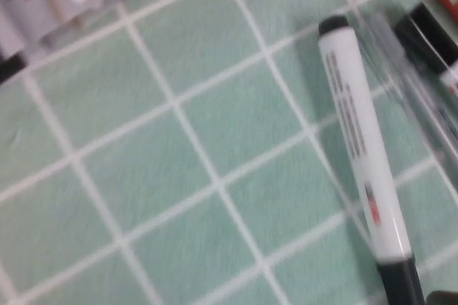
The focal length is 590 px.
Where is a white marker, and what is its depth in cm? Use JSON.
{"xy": [340, 48], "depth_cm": 24.1}
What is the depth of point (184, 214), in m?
0.23
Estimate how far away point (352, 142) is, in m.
0.24
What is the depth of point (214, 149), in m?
0.23
